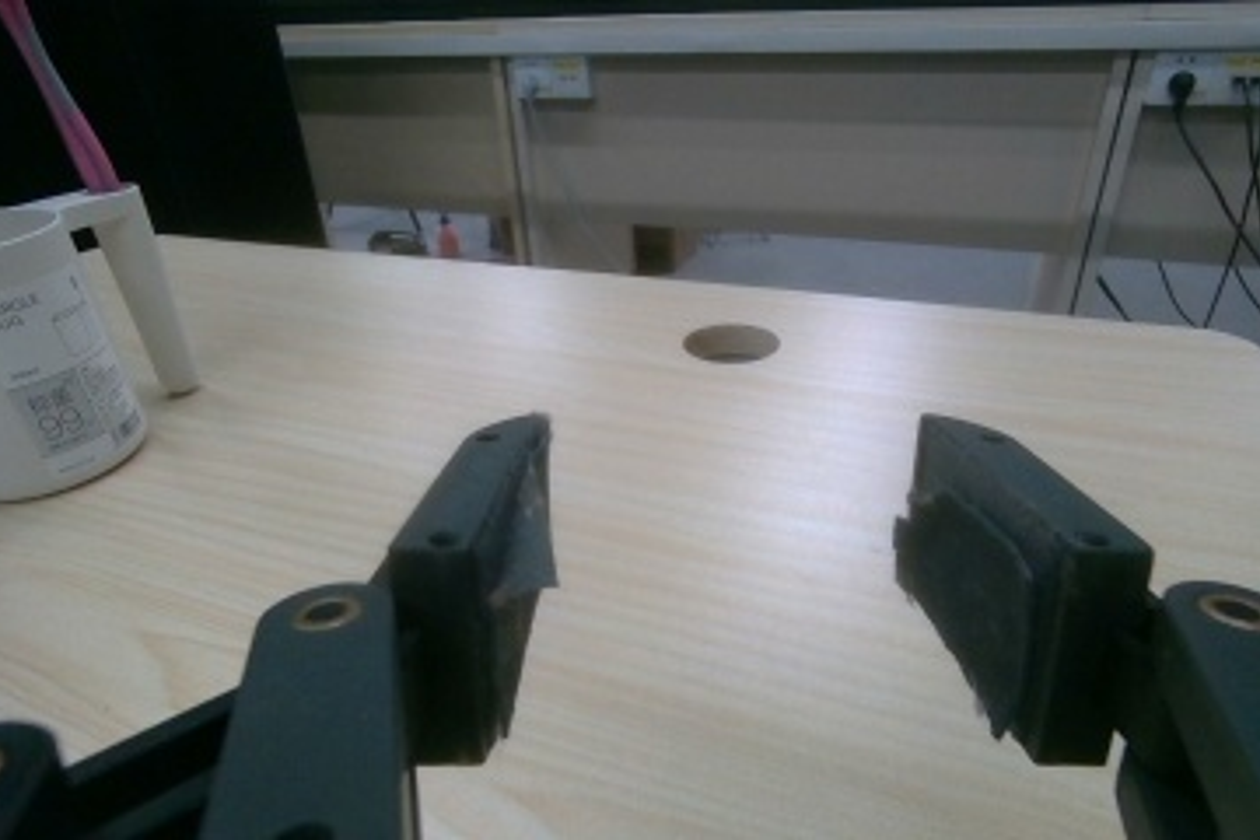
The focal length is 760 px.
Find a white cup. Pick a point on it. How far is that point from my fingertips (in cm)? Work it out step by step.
Where the fingertips would meet: at (720, 479), depth ≈ 11.2 cm
White cup: at (29, 411), depth ≈ 28.2 cm
Forward = object depth - fingertip depth = 28.2 - 11.2 = 17.0 cm
Right of the fingertips ≈ -24.4 cm
Down from the fingertips ≈ -1.3 cm
Total distance = √(forward² + right² + down²) = √(17.0² + (-24.4)² + (-1.3)²) = 29.8 cm
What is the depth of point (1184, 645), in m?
0.062
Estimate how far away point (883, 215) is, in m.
1.533
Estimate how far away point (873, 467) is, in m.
0.291
